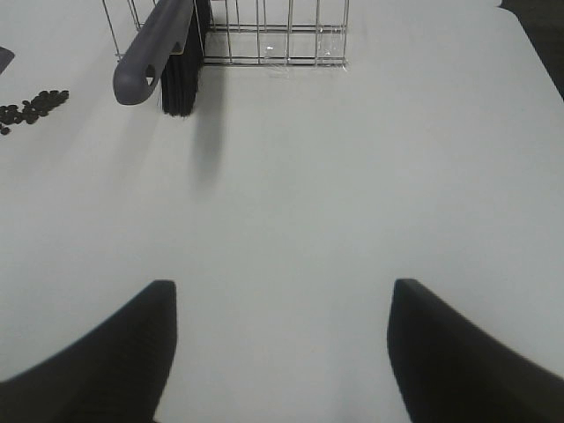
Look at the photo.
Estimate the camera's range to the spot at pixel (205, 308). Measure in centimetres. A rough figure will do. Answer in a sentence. The depth is 36 centimetres.
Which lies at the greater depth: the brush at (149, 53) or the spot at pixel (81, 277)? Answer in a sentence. The spot at pixel (81, 277) sits farther back.
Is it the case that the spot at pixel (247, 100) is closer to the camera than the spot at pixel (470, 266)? no
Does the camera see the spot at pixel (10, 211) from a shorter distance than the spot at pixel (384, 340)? no
